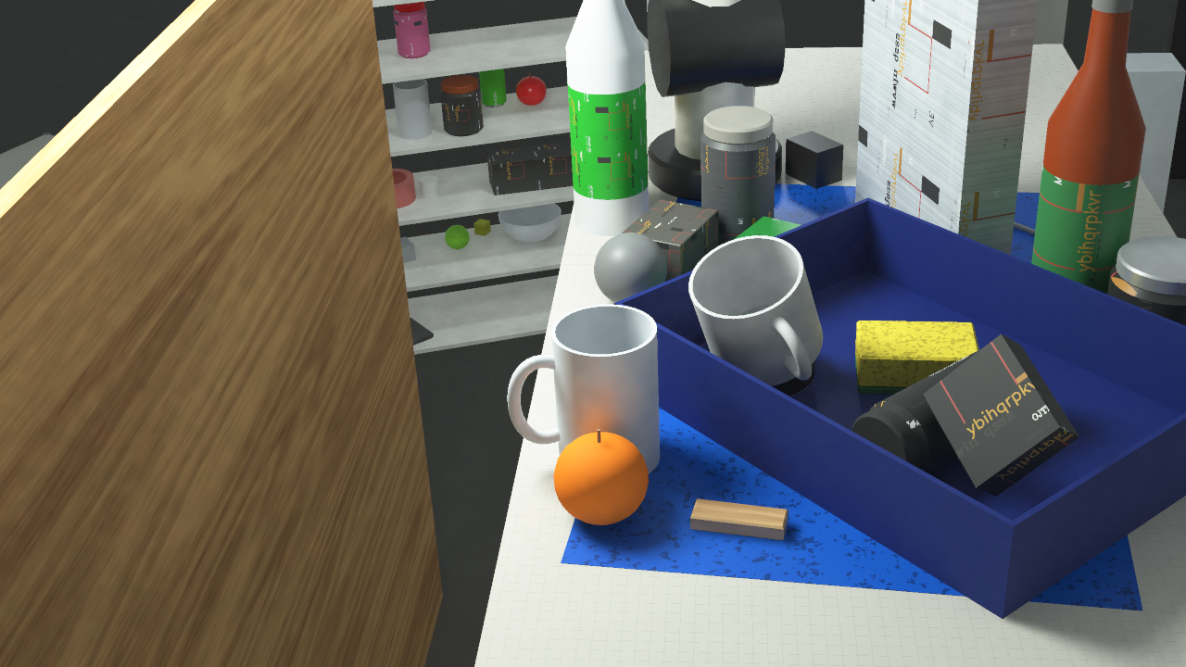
Estimate the camera's range to the bottle @ (1091, 158).
Roughly 1.18 meters from the viewpoint.
Need the closer of the surface at (384, 213) and the mug @ (752, 289) to the camera.
The mug @ (752, 289), I think.
For the log: distance between the mug @ (752, 289) and the surface at (990, 334)?
0.23 meters or so.
Check whether the distance from the camera to the block @ (739, 519) is below 0.77 meters.
No
Which one is closer up, the surface at (466, 597) or the surface at (637, 316)?
The surface at (637, 316) is in front.
Compute the depth of the surface at (851, 276) in camera coordinates.
1.39 meters from the camera.
What's the camera's distance to the surface at (990, 334)?
The surface at (990, 334) sits about 1.28 meters away.
What depth would a depth sensor at the camera report for the surface at (236, 338)?
Roughly 1.44 meters.
